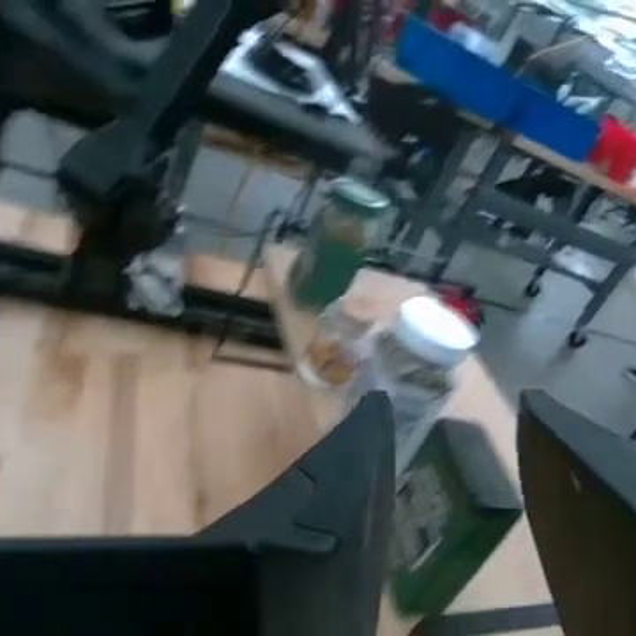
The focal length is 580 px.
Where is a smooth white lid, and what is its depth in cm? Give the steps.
Position in the image: (435, 333)
Opposite edges: (400, 309), (465, 354)
Apparent size = √((465 - 400)² + (354 - 309)²) = 79 px
Real size ≈ 4.2 cm
Distance = focal length × real size / apparent size = 580 × 4.2 / 79 = 30.8 cm
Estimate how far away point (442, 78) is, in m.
2.435
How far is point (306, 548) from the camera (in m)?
0.048
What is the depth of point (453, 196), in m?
3.043
